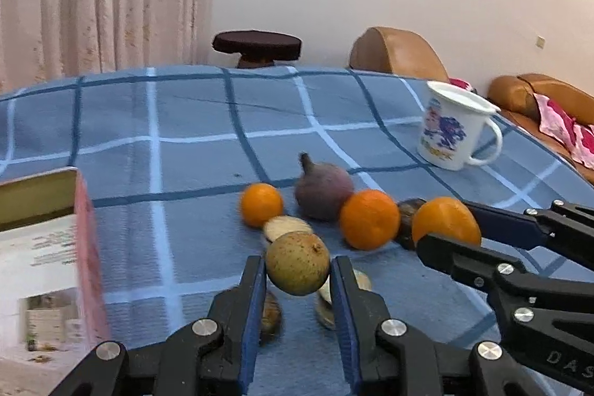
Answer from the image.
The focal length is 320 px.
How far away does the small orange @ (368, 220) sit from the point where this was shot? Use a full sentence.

Looking through the camera, the small orange @ (368, 220) is about 23.4 cm away.

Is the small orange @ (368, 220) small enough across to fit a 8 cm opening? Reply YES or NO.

YES.

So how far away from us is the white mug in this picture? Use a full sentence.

Relative to the camera, the white mug sits at a depth of 35.3 cm.

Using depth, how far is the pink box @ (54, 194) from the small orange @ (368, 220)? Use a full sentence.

The 3D distance between the pink box @ (54, 194) and the small orange @ (368, 220) comes to 25.2 cm.

